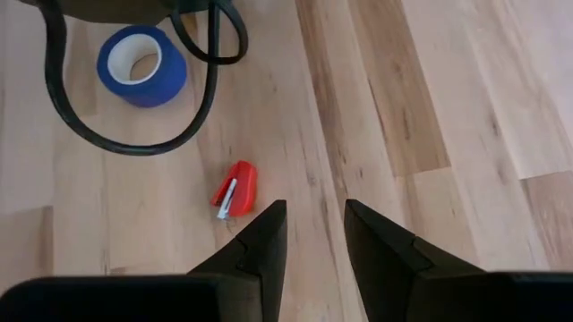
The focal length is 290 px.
<question>For this image, determine the depth of the point at (45,144). Answer in mm.</question>
<answer>240</answer>
<question>Tell me how far into the scene the point at (132,166) sits, measured from the camera. Answer in mm.</question>
<answer>231</answer>
<question>Tell me the distance from the camera to the point at (297,186). Answer in mm.</question>
<answer>219</answer>
<question>how far is the point at (397,70) from the point at (45,144) in real life
Answer in mm.</question>
<answer>298</answer>
<question>From this vantage point, how far off is the point at (516,244)? Answer in mm.</question>
<answer>200</answer>
<question>Depth reading at the point at (12,214)? Answer in mm.</question>
<answer>229</answer>
